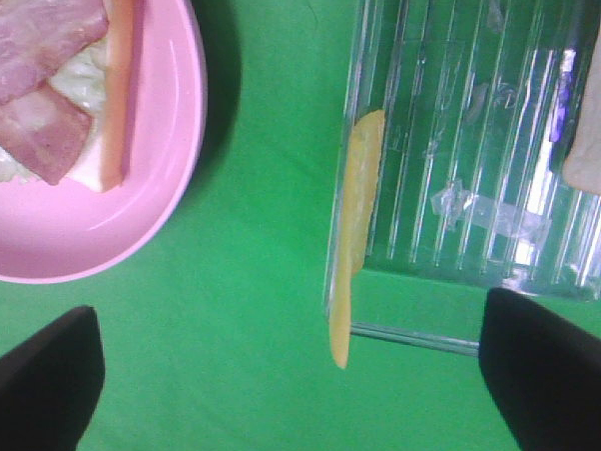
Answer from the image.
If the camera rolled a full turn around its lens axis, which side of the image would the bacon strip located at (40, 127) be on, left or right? left
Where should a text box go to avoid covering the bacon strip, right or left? right
